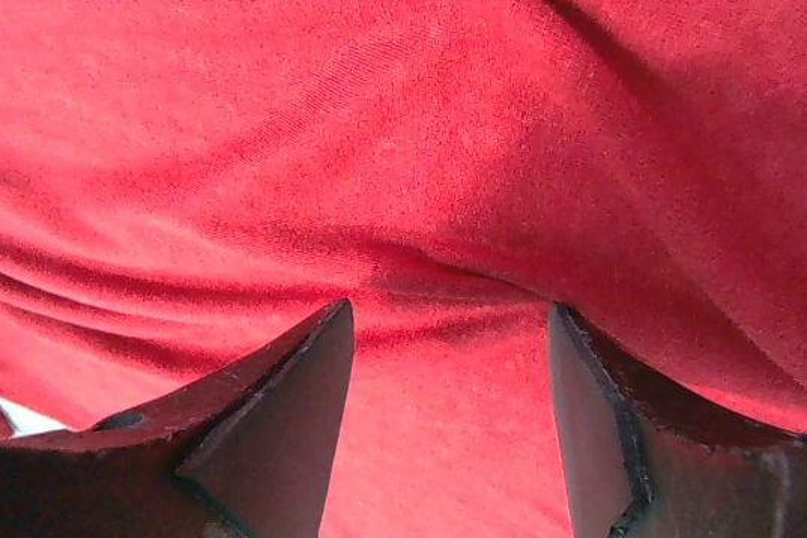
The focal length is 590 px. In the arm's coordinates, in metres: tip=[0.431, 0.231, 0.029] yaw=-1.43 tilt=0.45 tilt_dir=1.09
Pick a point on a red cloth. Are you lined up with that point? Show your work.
Red cloth: at (454, 105)
Where the gripper would land: (460, 291)
Error right in the image ≈ -0.001 m
Error up in the image ≈ 0.051 m
Image right, in the arm's axes = (cos(yaw), sin(yaw)) = (cos(-1.43), sin(-1.43)) = (0.140, -0.990)
Image up, in the arm's axes = (-sin(yaw), cos(yaw)) = (0.990, 0.140)
Move = error right × image right + error up × image up = -0.001 × (0.140, -0.990) + 0.051 × (0.990, 0.140) = (0.050, 0.008) m
New position = tip + move = (0.431, 0.231) + (0.050, 0.008) = (0.481, 0.239) m
Length of the move = √(0.050² + 0.008²) = 0.051 m
Lined up (within 0.02 m)? 0.051 ≥ 0.02, so no
